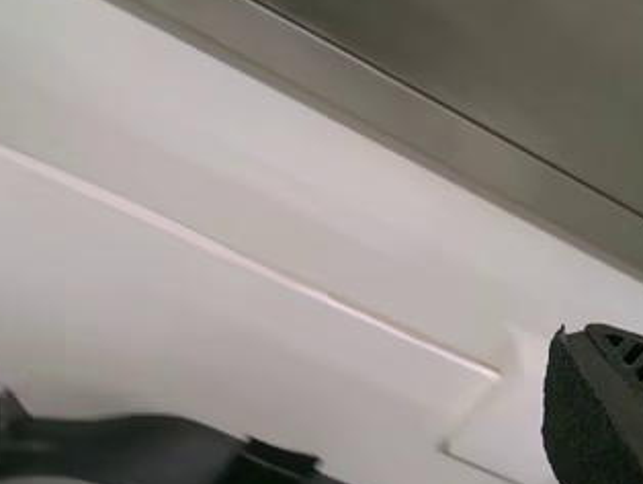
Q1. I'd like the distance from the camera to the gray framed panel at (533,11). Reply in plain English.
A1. Depth: 42.3cm.

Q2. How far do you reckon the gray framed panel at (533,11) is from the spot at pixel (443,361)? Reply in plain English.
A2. About 18.8cm.

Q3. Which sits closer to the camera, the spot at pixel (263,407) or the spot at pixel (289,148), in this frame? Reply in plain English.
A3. Going with the spot at pixel (263,407).

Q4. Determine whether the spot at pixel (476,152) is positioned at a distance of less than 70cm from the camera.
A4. Yep

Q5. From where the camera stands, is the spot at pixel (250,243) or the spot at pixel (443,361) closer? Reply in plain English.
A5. The spot at pixel (443,361) is the nearer one.

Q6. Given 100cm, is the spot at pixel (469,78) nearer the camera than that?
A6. Yep

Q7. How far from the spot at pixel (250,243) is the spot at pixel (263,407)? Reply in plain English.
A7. Just about 15.3cm.

